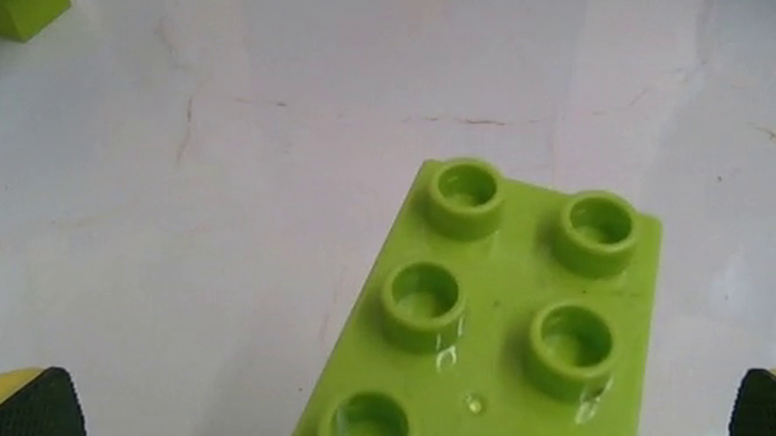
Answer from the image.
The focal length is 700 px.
Sideways and up-down adjustment to point the claw at the rectangular lime-green brick @ <474, 403> (centimeters)?
=> right 0.7 centimeters, then up 1.8 centimeters
What distance is the rectangular lime-green brick @ <474, 403> from the camera at (centimeters)?
=> 7.1 centimeters
